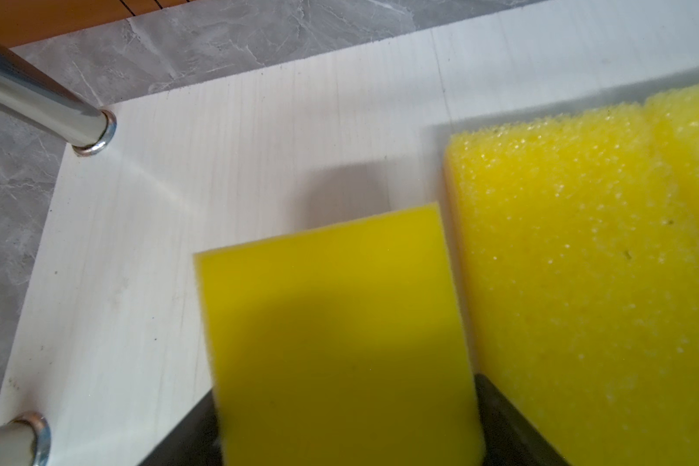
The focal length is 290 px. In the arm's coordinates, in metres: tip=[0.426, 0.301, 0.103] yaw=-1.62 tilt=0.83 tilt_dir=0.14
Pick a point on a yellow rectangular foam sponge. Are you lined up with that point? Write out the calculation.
Yellow rectangular foam sponge: at (608, 340)
Where the gripper would land if lowered straight down: (366, 379)
Error right in the image ~ 0.077 m
Error up in the image ~ 0.013 m
Image right, in the arm's axes = (cos(yaw), sin(yaw)) = (cos(-1.62), sin(-1.62)) = (-0.049, -0.999)
Image up, in the arm's axes = (-sin(yaw), cos(yaw)) = (0.999, -0.049)
Move = error right * image right + error up * image up = 0.077 * (-0.049, -0.999) + 0.013 * (0.999, -0.049) = (0.009, -0.078) m
Goal = tip + move = (0.426, 0.301) + (0.009, -0.078) = (0.435, 0.223) m
Distance to move = sqrt(0.009**2 + (-0.078)**2) = 0.079 m
Lined up (within 0.02 m)? 0.079 >= 0.02, so no
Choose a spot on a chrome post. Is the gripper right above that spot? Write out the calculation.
Chrome post: at (72, 115)
Where the gripper would land if lowered straight down: (366, 379)
Error right in the image ~ -0.162 m
Error up in the image ~ 0.125 m
Image right, in the arm's axes = (cos(yaw), sin(yaw)) = (cos(-1.62), sin(-1.62)) = (-0.049, -0.999)
Image up, in the arm's axes = (-sin(yaw), cos(yaw)) = (0.999, -0.049)
Move = error right * image right + error up * image up = -0.162 * (-0.049, -0.999) + 0.125 * (0.999, -0.049) = (0.133, 0.156) m
Goal = tip + move = (0.426, 0.301) + (0.133, 0.156) = (0.559, 0.457) m
Distance to move = sqrt(0.133**2 + 0.156**2) = 0.205 m
Lined up (within 0.02 m)? 0.205 >= 0.02, so no
